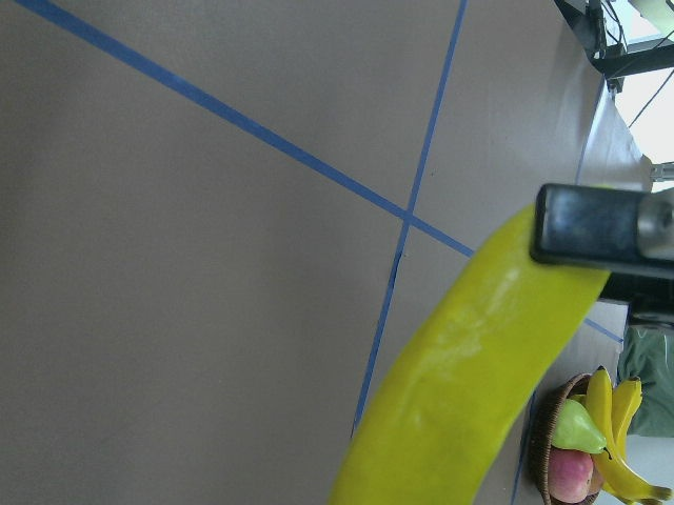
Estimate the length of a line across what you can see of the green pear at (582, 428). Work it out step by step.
True size ~ 6.8 cm
Edge pixels: (558, 421), (602, 434)
Size in pixels = sqrt((602 - 558)**2 + (434 - 421)**2) = 46 px
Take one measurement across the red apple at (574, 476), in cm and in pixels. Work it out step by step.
True size ~ 6.3 cm
Edge pixels: (549, 473), (591, 479)
Size in pixels = sqrt((591 - 549)**2 + (479 - 473)**2) = 42 px
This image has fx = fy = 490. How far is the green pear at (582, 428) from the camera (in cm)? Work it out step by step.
Depth = focal length * true size / size in pixels = 490 * 6.8 / 46 = 72.4 cm
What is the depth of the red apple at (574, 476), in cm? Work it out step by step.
Depth = focal length * true size / size in pixels = 490 * 6.3 / 42 = 73.5 cm
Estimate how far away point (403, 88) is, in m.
0.483
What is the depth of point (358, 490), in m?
0.133
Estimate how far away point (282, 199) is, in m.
0.393
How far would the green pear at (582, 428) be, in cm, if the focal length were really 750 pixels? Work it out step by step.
Depth = focal length * true size / size in pixels = 750 * 6.8 / 46 = 110.9 cm
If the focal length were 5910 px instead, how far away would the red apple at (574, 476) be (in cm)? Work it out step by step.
Depth = focal length * true size / size in pixels = 5910 * 6.3 / 42 = 886.5 cm
